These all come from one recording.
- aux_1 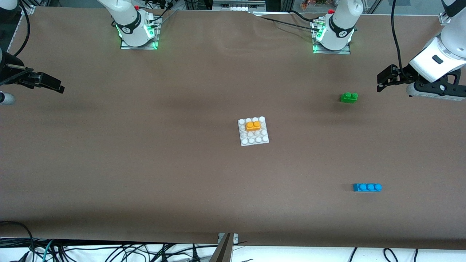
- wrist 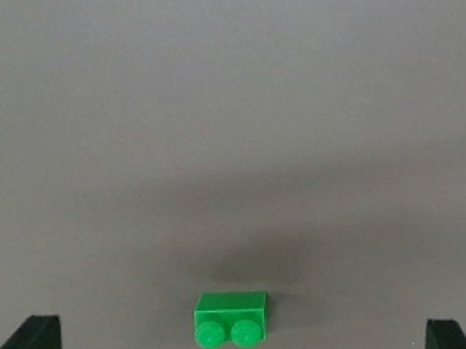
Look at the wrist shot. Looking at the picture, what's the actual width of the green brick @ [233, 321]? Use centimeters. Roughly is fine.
6 centimeters

